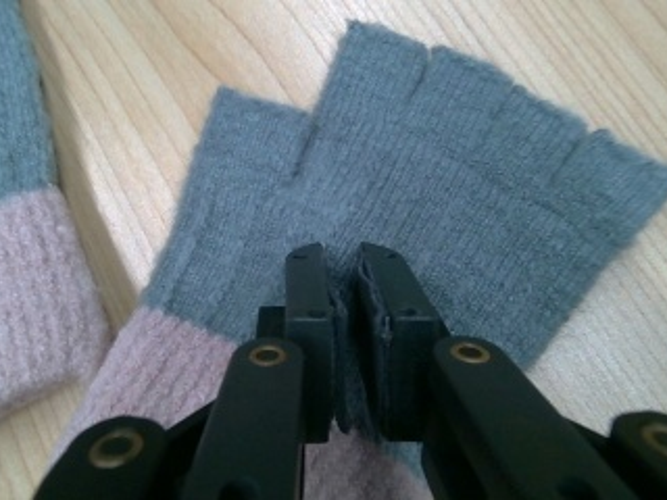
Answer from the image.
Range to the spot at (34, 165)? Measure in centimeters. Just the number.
11.7
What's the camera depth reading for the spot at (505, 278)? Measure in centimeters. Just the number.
10.1
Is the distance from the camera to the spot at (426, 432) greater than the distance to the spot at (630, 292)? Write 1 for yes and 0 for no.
0
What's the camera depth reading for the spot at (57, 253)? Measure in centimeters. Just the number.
11.0
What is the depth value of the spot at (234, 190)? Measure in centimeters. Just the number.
10.0
